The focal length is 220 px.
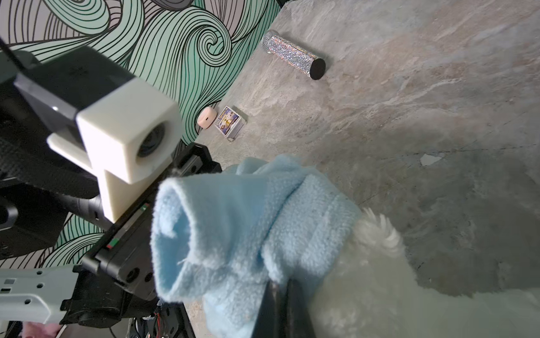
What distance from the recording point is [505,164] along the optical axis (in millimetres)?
205

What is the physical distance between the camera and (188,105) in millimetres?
654

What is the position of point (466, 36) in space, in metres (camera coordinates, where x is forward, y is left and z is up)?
(0.279, -0.269, 0.170)

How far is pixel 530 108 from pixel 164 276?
349mm

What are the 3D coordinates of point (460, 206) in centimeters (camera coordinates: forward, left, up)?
(21.5, -19.9, -3.7)

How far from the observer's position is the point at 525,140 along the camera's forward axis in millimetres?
202

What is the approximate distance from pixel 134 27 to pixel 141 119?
0.593 metres

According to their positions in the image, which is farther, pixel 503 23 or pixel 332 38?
pixel 332 38

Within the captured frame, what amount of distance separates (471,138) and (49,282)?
568mm

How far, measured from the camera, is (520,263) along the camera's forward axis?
0.174 metres

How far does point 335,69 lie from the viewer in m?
0.408

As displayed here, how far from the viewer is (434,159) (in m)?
0.246

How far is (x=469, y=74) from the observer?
0.259 metres

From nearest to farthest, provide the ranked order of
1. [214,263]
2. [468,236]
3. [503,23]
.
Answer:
[214,263], [468,236], [503,23]

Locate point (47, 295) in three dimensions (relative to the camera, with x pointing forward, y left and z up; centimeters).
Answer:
(31.0, 29.8, -15.9)

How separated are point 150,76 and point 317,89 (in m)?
0.440

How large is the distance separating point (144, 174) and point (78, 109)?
0.033m

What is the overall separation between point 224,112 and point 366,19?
1.197 ft

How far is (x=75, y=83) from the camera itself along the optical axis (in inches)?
3.31

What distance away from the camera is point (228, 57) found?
669mm

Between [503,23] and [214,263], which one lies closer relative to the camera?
[214,263]

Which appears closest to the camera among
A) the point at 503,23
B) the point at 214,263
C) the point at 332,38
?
the point at 214,263

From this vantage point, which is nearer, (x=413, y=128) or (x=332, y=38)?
(x=413, y=128)
